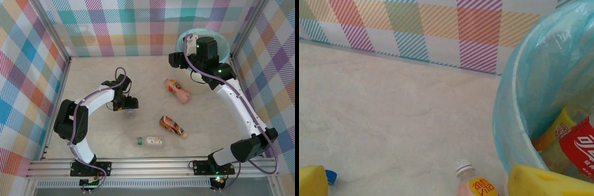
Give me the fingertip distance to the red-label bottle at [590, 147]. 261 mm.
What's the approach-axis offset to the orange bottle at [556, 128] from the fingertips? 223 mm.
For alignment with the orange bottle at [556, 128], what lateral step should the arm take? Right 206 mm.
